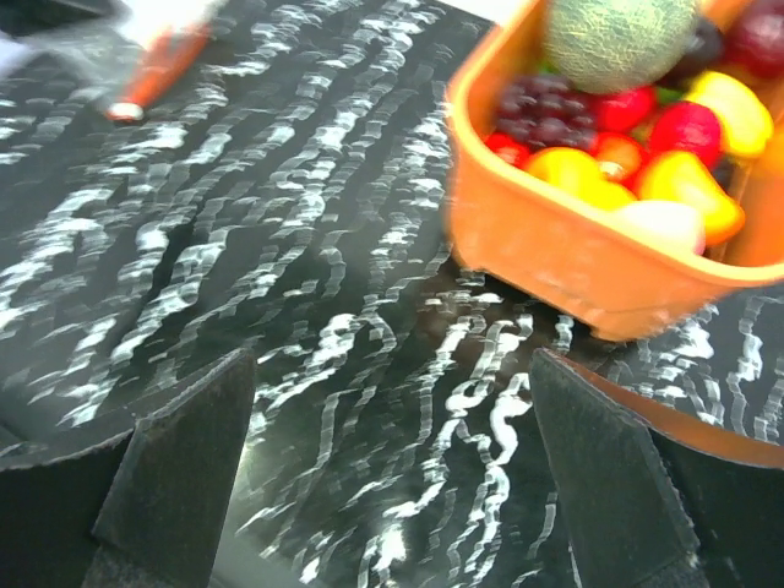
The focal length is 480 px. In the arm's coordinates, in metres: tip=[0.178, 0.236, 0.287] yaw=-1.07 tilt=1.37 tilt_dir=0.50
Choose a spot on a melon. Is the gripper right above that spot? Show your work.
Melon: at (619, 36)
Going straight down, the gripper lands at: (387, 485)
Error right in the image ≈ 0.184 m
Error up in the image ≈ 0.314 m
Image right, in the arm's axes = (cos(yaw), sin(yaw)) = (cos(-1.07), sin(-1.07)) = (0.480, -0.877)
Image up, in the arm's axes = (-sin(yaw), cos(yaw)) = (0.877, 0.480)
Move = error right × image right + error up × image up = 0.184 × (0.480, -0.877) + 0.314 × (0.877, 0.480) = (0.364, -0.011) m
New position = tip + move = (0.178, 0.236) + (0.364, -0.011) = (0.542, 0.225) m
Distance to move = √(0.364² + (-0.011)²) = 0.364 m
Lined up (within 0.02 m)? 0.364 ≥ 0.02, so no
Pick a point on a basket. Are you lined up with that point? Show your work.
Basket: at (551, 257)
Going straight down, the gripper lands at: (387, 485)
Error right in the image ≈ 0.129 m
Error up in the image ≈ 0.159 m
Image right, in the arm's axes = (cos(yaw), sin(yaw)) = (cos(-1.07), sin(-1.07)) = (0.480, -0.877)
Image up, in the arm's axes = (-sin(yaw), cos(yaw)) = (0.877, 0.480)
Move = error right × image right + error up × image up = 0.129 × (0.480, -0.877) + 0.159 × (0.877, 0.480) = (0.201, -0.037) m
New position = tip + move = (0.178, 0.236) + (0.201, -0.037) = (0.379, 0.199) m
Distance to move = √(0.201² + (-0.037)²) = 0.204 m
Lined up (within 0.02 m)? 0.204 ≥ 0.02, so no
